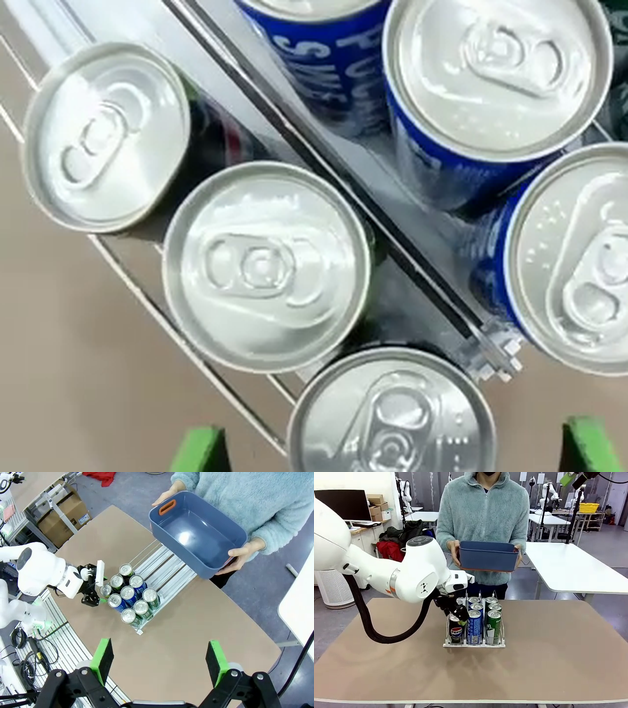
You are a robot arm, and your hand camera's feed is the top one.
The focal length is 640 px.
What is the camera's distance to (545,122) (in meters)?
0.131

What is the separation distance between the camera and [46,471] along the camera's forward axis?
0.299 meters

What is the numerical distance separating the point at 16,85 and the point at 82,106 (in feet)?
0.573

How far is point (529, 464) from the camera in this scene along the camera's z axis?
0.871 ft

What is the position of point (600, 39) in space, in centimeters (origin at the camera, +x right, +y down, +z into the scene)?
(6.3, -4.5, 12.8)

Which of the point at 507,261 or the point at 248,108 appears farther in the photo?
the point at 248,108

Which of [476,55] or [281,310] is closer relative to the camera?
[476,55]

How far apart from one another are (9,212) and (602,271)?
284 mm

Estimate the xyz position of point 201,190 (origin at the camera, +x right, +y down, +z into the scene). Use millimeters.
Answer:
(-29, -11, 159)

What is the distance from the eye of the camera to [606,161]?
5.09 inches

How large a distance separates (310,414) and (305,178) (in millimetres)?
58

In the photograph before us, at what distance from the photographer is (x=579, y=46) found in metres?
0.129

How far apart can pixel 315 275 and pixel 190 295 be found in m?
0.033

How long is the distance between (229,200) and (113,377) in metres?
0.172

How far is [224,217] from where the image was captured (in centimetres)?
16.0

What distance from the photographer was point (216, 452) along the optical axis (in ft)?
0.467

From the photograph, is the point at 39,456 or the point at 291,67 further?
the point at 39,456

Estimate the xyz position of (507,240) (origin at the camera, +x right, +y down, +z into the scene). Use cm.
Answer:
(4.1, 0.1, 13.1)

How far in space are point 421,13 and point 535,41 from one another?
0.026m

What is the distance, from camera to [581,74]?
0.130 metres

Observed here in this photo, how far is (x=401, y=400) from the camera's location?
5.93 inches

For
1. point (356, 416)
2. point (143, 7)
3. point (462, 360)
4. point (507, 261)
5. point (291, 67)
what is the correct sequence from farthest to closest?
point (143, 7)
point (462, 360)
point (291, 67)
point (356, 416)
point (507, 261)

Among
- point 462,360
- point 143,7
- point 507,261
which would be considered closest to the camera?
point 507,261
